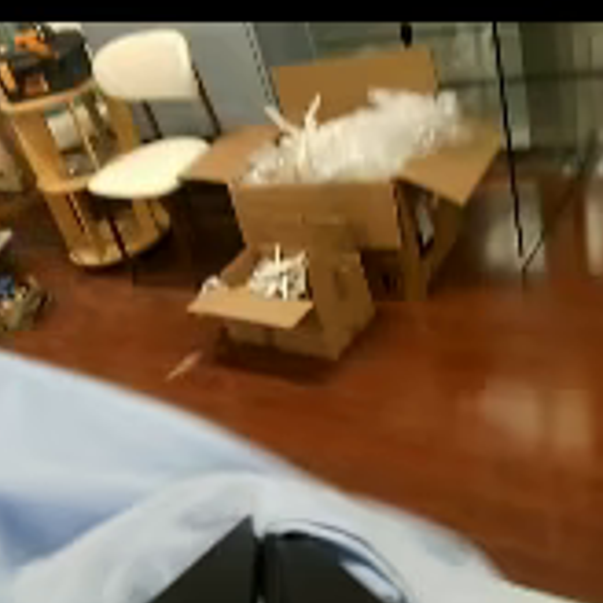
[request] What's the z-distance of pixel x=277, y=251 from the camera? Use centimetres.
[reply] 246
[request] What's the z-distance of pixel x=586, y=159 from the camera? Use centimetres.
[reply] 275
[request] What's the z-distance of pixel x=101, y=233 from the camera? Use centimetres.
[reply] 306
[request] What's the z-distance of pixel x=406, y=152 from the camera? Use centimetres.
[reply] 230
